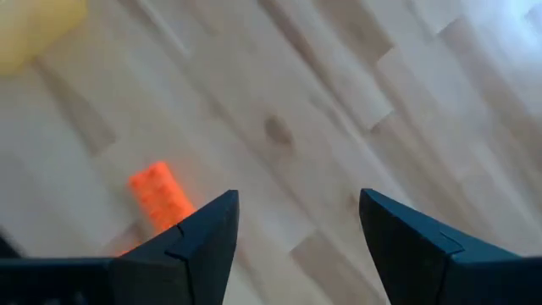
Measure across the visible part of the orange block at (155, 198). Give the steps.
Physical size ≈ 3.7 cm
Endpoints: (140, 208), (178, 184)
Apparent size = √((178 - 140)² + (208 - 184)²) = 45 px
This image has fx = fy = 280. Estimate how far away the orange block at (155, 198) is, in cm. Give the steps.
Depth = focal length · physical size / apparent size = 280 · 3.7 / 45 = 23.0 cm
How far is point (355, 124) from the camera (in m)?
0.275
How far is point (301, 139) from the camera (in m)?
0.269
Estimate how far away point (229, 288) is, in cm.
26.5
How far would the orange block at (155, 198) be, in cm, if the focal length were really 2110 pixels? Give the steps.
Depth = focal length · physical size / apparent size = 2110 · 3.7 / 45 = 173.5 cm
